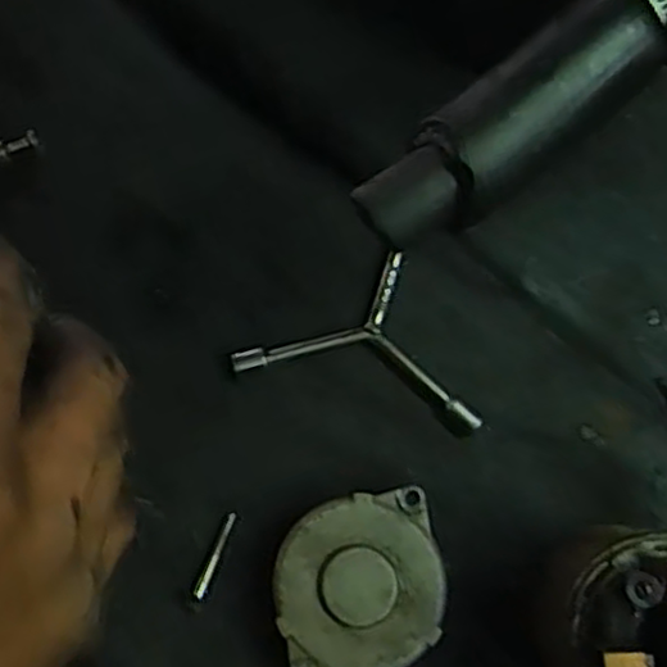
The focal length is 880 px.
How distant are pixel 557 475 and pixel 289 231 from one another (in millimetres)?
184

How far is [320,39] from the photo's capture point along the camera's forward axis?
0.488m

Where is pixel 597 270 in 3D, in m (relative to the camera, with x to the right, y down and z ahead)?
(0.137, -0.033, 0.462)

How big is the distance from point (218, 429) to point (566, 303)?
0.191 metres

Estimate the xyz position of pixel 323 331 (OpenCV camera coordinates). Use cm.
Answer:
(-0.5, -0.1, 45.1)

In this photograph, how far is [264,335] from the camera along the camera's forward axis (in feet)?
1.482

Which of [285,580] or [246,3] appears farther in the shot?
[246,3]

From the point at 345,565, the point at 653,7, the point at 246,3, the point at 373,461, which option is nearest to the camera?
the point at 653,7

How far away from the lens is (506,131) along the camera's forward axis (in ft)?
0.717

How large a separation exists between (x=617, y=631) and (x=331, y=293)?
208 mm

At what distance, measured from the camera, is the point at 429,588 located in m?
0.398

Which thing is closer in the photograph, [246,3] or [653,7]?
[653,7]

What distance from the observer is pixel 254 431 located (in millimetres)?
445

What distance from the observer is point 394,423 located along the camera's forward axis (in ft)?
1.462

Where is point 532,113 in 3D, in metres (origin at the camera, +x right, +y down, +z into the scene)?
(0.050, -0.055, 0.219)

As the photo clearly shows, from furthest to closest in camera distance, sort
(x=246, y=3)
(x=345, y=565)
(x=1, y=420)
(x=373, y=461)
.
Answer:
(x=246, y=3)
(x=373, y=461)
(x=345, y=565)
(x=1, y=420)

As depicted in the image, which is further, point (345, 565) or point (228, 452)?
point (228, 452)

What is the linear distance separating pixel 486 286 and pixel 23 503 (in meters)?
0.319

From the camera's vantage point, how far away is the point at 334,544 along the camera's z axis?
1.324 feet

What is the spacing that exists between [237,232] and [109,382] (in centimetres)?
24.8

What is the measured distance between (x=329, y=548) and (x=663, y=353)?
197mm

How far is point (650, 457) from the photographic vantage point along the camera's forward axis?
1.445 feet

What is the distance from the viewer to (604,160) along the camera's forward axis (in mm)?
464
